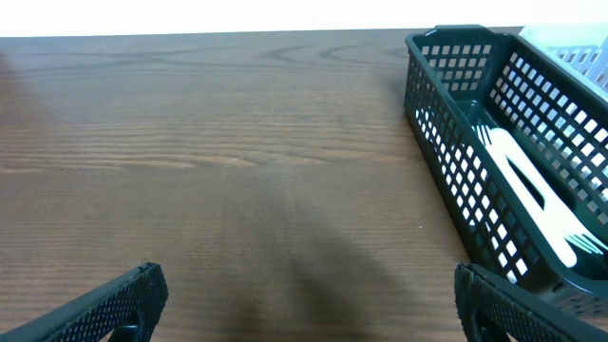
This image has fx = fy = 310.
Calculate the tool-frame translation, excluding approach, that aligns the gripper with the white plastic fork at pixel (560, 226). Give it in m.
Right: 0.21 m, down: 0.08 m.
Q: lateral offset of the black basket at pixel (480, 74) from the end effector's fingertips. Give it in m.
Right: 0.21 m.
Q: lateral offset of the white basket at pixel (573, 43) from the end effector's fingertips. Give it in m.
Right: 0.31 m.
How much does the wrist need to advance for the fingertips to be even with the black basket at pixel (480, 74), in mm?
About 312 mm.
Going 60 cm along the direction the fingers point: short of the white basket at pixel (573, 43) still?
No.
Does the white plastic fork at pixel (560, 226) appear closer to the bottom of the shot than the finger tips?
No.
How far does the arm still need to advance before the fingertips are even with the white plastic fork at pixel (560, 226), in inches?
About 5 in.
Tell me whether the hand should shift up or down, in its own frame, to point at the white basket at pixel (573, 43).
Up.
